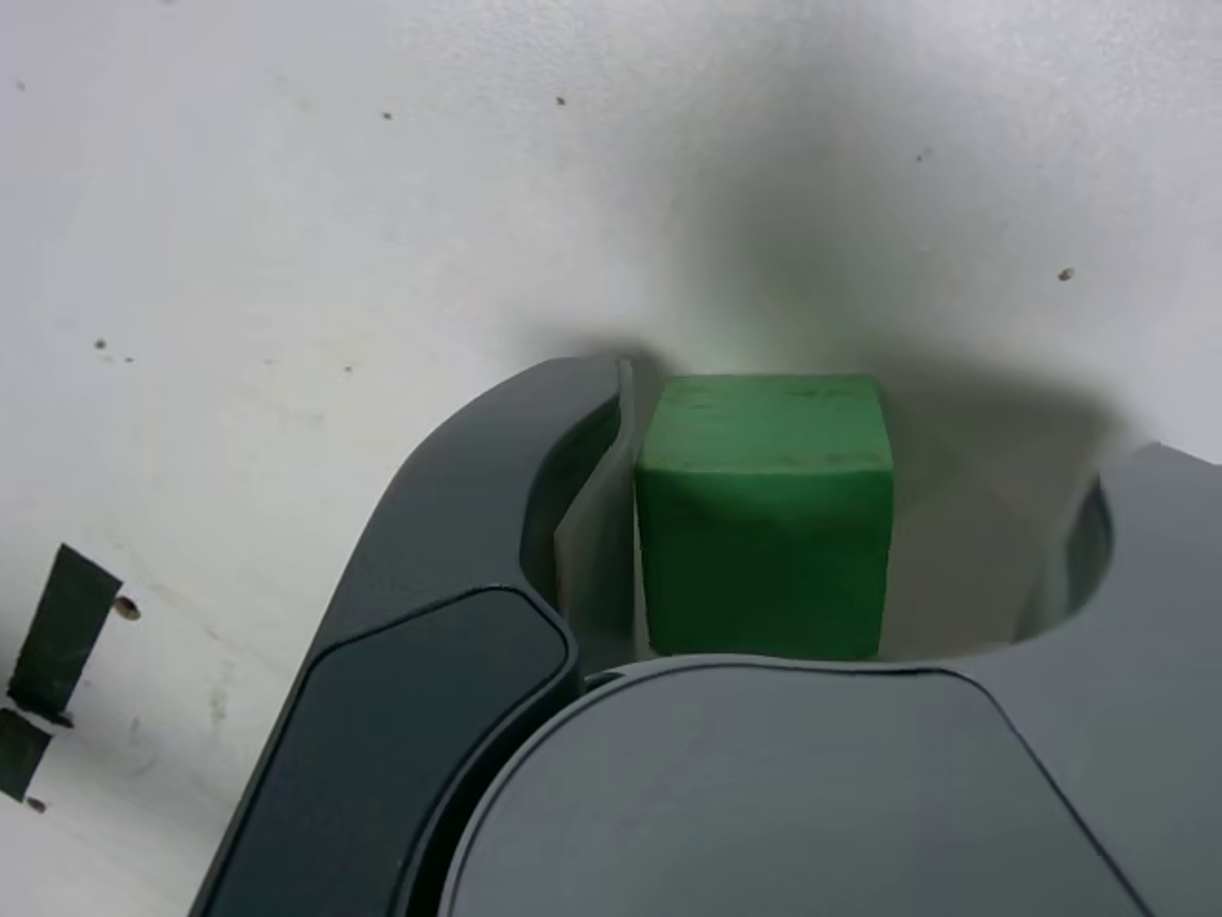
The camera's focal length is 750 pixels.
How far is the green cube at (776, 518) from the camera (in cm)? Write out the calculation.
Real span ≈ 3.8 cm
Opposite edges: (638, 518), (892, 518)
Apparent span = 892 − 638 = 254 px
Depth = focal length × real span / apparent span = 750 × 3.8 / 254 = 11.2 cm
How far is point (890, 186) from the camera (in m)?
0.123
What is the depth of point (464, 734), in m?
0.063
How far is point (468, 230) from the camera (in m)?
0.142
